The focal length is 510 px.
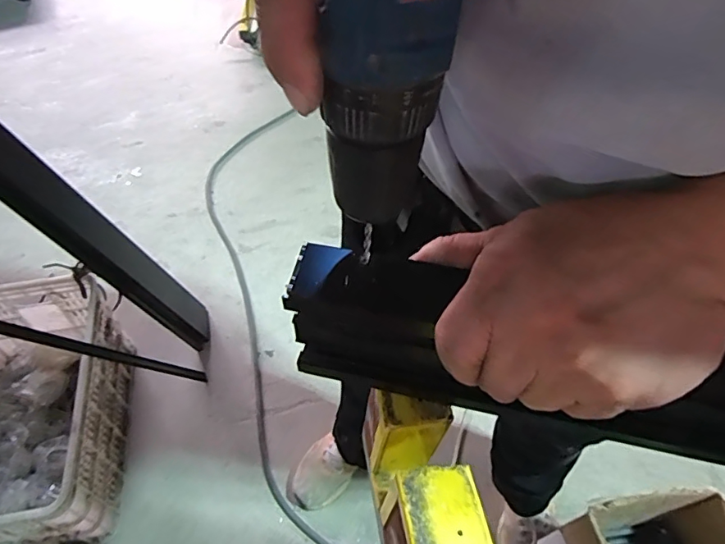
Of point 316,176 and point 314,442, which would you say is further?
point 316,176

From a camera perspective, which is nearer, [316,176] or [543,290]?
[543,290]

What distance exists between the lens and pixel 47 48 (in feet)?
7.301

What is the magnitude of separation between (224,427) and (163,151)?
1092 mm

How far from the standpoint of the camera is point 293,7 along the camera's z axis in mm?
162

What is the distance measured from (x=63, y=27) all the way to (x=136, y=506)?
2.312 m

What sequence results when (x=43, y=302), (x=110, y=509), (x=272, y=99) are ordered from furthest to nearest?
1. (x=272, y=99)
2. (x=43, y=302)
3. (x=110, y=509)

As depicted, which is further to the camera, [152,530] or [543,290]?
[152,530]

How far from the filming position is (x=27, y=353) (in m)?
1.289

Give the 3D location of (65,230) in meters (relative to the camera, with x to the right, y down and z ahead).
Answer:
(-0.723, -0.100, 1.170)

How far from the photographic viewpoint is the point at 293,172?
5.610ft

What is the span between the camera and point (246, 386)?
50.74 inches

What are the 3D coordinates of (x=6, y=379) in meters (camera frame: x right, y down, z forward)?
(-0.929, 0.280, 1.241)

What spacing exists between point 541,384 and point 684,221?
0.087 meters

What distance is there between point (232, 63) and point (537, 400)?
2196 millimetres

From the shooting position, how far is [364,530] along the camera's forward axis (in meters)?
1.086

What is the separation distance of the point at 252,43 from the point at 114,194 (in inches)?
36.24

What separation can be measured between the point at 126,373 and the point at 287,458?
0.468m

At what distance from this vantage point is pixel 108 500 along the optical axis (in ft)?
3.396

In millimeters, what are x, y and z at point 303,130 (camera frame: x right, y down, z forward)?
(-217, -505, 1795)

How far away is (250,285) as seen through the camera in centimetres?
147.1

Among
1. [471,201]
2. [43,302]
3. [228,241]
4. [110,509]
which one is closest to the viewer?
[471,201]

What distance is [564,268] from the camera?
21.4cm
